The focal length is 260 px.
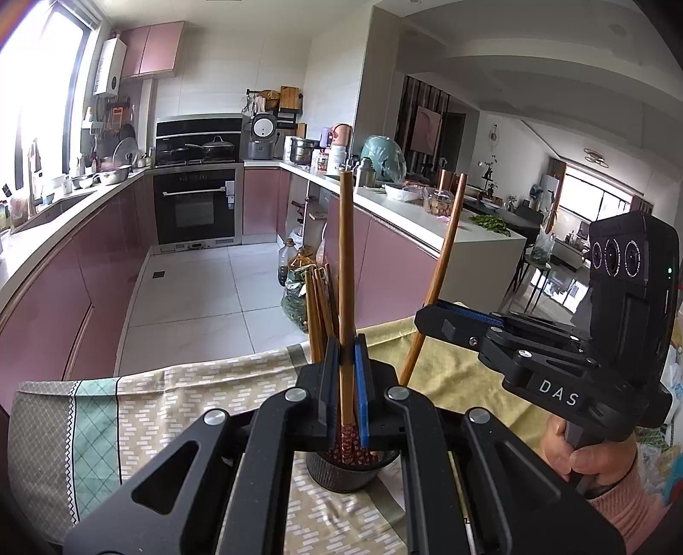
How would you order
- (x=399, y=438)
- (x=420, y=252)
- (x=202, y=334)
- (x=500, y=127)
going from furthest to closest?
(x=500, y=127) > (x=202, y=334) > (x=420, y=252) > (x=399, y=438)

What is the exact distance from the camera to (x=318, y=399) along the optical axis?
7.9cm

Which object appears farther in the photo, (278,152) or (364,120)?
(278,152)

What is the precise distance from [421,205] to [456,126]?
12.240ft

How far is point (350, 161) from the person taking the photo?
5.464 ft

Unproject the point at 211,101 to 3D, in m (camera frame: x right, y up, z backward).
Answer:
(-1.326, 1.743, -1.951)

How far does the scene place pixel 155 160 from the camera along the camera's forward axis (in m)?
1.789

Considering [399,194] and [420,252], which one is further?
[399,194]

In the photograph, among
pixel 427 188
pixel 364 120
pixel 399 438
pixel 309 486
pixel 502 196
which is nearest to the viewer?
pixel 399 438

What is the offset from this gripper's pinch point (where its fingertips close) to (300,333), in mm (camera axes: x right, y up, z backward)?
(-254, -296, -1342)

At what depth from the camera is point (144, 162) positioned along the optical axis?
5.667 feet

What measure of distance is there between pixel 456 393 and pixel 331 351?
336 mm

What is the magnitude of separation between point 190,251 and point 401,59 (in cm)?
316.6

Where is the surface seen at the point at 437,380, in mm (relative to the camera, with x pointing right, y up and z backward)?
(144, -162, -368)

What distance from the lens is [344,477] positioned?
181 millimetres

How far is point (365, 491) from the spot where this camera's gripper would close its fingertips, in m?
0.215

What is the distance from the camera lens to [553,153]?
15.548 ft

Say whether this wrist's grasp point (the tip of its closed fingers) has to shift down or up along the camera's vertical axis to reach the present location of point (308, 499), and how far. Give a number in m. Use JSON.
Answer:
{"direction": "down", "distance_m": 0.197}

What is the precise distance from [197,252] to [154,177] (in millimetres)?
803

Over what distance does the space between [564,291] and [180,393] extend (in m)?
4.809

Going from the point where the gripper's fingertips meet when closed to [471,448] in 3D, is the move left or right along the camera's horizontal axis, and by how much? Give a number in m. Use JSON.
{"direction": "right", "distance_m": 0.035}

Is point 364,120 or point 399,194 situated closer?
point 399,194

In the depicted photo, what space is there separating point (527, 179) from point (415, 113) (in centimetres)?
392.4

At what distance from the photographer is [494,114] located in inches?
134.80

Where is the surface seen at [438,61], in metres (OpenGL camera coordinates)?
(1.083, 2.486, -2.142)

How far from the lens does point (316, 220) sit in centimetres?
175.9

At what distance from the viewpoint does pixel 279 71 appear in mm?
2094
